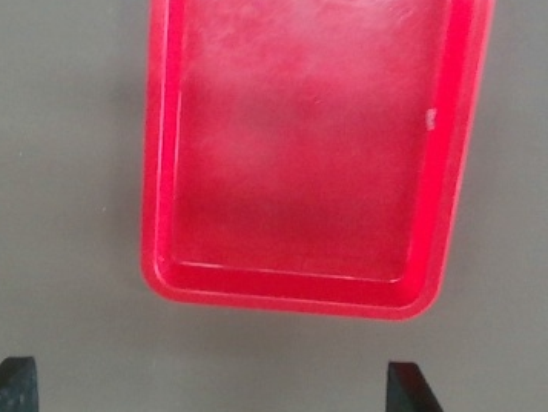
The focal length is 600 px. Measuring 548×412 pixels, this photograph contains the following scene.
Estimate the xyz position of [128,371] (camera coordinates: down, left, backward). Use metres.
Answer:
(0.162, 0.144, -0.596)

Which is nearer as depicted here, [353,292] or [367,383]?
[353,292]

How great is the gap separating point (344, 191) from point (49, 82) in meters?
0.274

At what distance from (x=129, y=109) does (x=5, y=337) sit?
262 mm

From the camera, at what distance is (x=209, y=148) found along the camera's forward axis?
0.518 metres

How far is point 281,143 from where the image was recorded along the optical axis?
518 millimetres

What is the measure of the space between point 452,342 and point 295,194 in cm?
21.5

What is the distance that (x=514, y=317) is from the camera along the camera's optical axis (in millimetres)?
580

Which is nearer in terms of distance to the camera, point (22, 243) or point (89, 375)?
point (22, 243)

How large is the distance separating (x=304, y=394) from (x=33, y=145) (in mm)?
353

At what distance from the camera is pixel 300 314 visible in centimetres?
57.6

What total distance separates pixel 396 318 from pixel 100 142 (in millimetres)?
308

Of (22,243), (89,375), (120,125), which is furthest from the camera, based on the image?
(89,375)

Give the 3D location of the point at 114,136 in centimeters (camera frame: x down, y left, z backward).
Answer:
(-6.1, 14.0, -51.4)

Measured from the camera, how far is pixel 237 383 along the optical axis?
601mm

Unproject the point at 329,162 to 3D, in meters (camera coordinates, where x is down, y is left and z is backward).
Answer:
(-0.039, -0.048, -0.524)

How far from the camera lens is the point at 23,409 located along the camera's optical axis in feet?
0.479

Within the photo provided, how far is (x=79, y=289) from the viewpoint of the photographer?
22.23 inches

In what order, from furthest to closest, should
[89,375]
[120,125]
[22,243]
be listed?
[89,375] → [22,243] → [120,125]

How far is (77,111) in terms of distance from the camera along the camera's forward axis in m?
0.506

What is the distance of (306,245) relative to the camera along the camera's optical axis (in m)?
0.550

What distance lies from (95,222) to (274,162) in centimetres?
17.2
